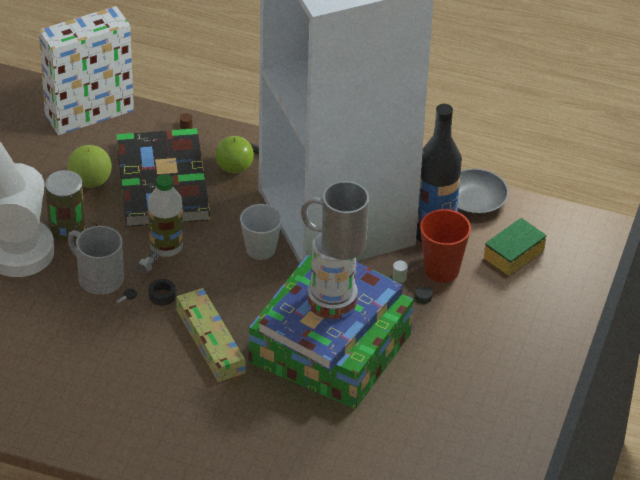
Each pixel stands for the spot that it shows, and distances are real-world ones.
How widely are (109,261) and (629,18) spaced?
206.9 centimetres

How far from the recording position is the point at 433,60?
224.96 inches

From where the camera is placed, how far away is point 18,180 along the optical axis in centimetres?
418.3

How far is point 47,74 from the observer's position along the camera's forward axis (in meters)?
4.484

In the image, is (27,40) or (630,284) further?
(27,40)

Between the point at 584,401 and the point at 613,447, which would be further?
the point at 613,447

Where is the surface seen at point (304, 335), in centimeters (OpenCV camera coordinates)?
(-2.6, 16.1, 404.4)

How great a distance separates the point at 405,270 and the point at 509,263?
188mm

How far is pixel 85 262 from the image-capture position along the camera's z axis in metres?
4.211

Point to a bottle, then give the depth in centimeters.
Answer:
(439,169), 423.3 centimeters

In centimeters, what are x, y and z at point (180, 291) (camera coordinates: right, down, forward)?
(-24.9, 9.2, 426.9)

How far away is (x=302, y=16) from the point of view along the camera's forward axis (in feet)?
13.727

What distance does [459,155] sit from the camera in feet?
13.944

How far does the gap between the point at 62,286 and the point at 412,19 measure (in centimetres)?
81.5

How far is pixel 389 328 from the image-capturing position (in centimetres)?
409.3

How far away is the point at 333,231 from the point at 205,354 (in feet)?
1.217

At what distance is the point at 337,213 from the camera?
389.8 cm

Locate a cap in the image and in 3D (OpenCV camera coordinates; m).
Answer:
(400,271), at (0.144, 0.056, 4.277)

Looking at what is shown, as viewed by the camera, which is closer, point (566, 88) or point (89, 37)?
point (89, 37)
